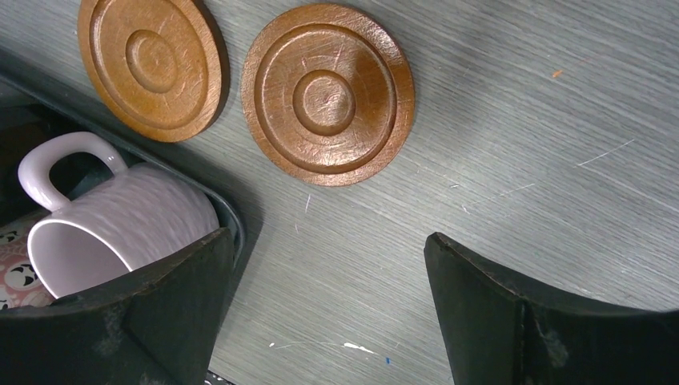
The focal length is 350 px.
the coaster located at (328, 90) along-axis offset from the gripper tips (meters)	0.103
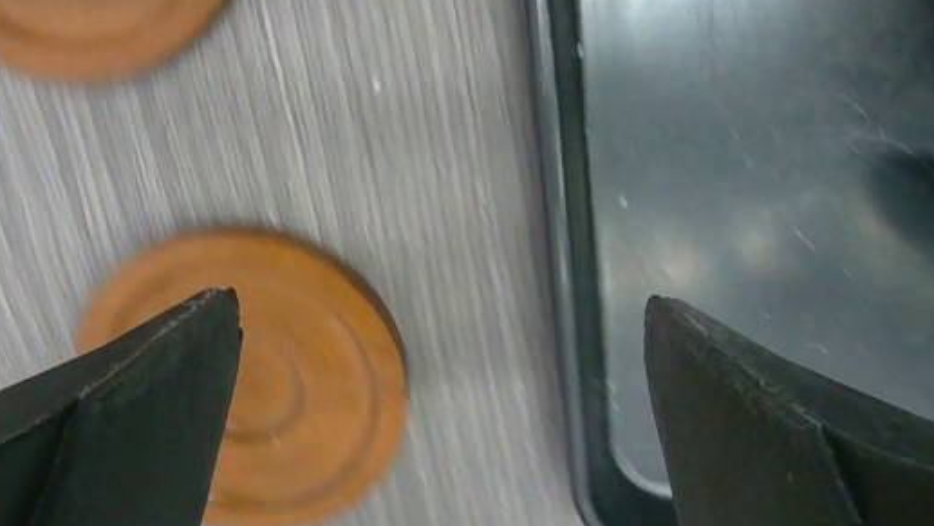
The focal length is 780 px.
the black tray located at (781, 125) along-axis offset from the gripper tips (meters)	0.084
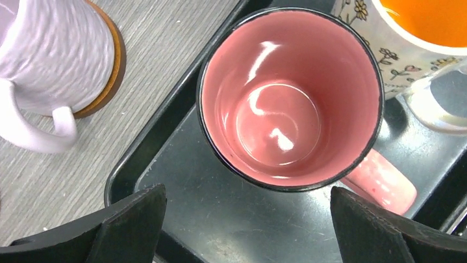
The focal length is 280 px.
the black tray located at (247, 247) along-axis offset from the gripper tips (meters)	0.016
